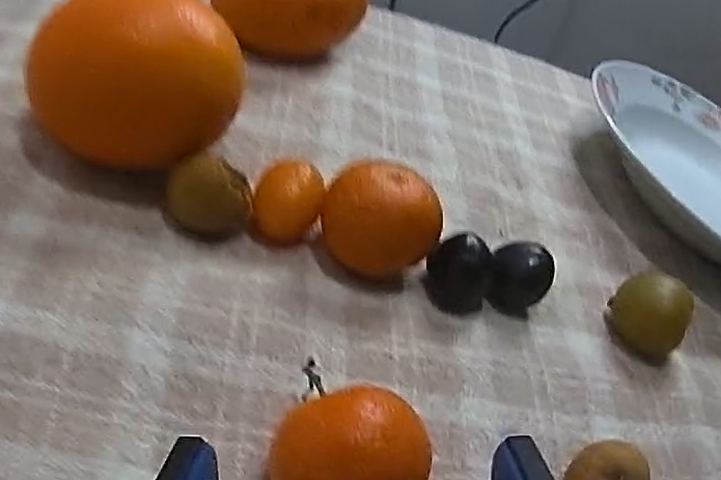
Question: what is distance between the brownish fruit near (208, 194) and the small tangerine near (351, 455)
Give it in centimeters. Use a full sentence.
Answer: The real-world distance between the brownish fruit near (208, 194) and the small tangerine near (351, 455) is approximately 9.7 cm.

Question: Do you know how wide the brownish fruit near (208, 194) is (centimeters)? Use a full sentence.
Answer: The brownish fruit near (208, 194) is approximately 2.8 cm in width.

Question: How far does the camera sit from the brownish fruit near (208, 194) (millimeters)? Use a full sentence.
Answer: The distance between the lens and the brownish fruit near (208, 194) is 189 mm.

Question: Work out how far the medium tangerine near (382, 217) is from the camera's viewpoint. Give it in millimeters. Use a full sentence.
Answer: The depth of the medium tangerine near (382, 217) is 192 mm.

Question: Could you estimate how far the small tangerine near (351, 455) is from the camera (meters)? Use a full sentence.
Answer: In camera coordinates, the small tangerine near (351, 455) has a depth of 0.129 m.

